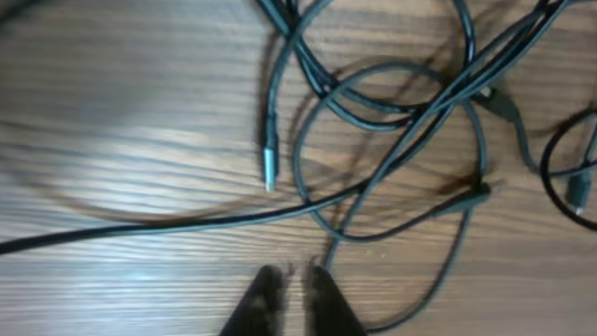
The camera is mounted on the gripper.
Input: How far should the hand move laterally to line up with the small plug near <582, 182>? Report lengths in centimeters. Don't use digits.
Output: right nineteen centimetres
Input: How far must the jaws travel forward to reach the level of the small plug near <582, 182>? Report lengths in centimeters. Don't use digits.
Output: nineteen centimetres
